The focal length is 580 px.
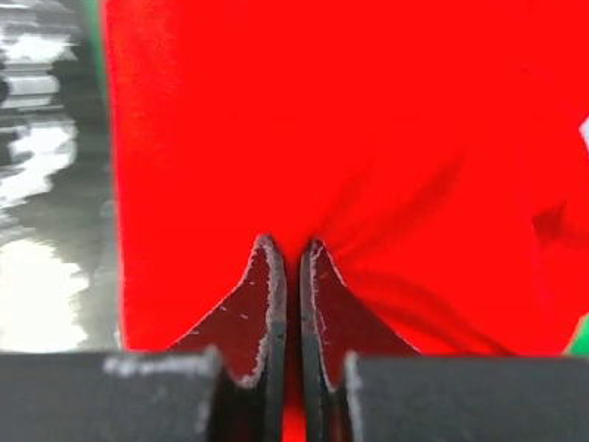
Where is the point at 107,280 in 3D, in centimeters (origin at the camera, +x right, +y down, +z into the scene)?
(-10.1, 3.1, 31.5)

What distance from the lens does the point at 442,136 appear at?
170 mm

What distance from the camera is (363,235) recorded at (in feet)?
0.530

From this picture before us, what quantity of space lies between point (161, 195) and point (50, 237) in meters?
0.168

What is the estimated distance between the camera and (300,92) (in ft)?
0.545

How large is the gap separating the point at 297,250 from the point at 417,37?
78mm

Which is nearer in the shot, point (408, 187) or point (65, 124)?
point (408, 187)

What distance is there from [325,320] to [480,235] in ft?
0.304

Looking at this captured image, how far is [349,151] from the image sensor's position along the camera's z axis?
0.162m

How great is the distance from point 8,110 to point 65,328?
0.396 feet

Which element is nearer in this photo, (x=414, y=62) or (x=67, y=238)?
(x=414, y=62)

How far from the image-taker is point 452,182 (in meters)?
0.170

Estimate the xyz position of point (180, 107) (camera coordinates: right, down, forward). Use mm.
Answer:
(-34, -34, 170)

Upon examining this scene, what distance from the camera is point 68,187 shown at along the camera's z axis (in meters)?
0.307

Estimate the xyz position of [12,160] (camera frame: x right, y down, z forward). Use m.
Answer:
(-0.149, -0.032, 0.304)

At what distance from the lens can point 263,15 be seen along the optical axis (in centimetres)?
16.9

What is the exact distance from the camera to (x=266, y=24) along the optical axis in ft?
0.553

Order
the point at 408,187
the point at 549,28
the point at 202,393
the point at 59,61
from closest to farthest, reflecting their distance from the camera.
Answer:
the point at 202,393 < the point at 408,187 < the point at 549,28 < the point at 59,61

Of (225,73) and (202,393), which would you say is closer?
(202,393)

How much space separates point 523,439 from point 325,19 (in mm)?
156

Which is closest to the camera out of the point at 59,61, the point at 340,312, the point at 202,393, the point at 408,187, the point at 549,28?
the point at 202,393

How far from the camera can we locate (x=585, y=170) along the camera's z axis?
19.5 centimetres

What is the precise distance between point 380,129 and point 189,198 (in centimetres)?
5.9
